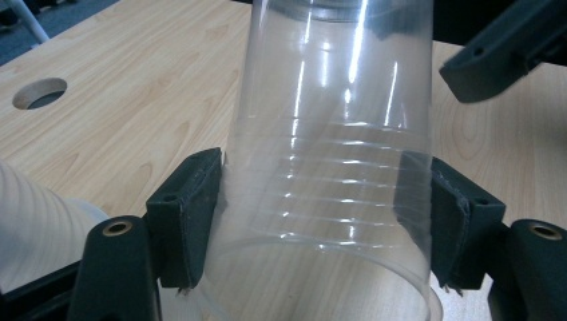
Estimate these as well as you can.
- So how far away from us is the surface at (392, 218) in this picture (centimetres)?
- 7.0 centimetres
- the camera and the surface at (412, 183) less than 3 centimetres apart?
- no
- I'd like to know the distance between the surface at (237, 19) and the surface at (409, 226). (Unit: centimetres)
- 37.3 centimetres
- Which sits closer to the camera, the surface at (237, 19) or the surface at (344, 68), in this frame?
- the surface at (344, 68)
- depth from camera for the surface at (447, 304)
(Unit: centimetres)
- 16.0 centimetres
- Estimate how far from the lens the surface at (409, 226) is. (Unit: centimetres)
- 6.9 centimetres
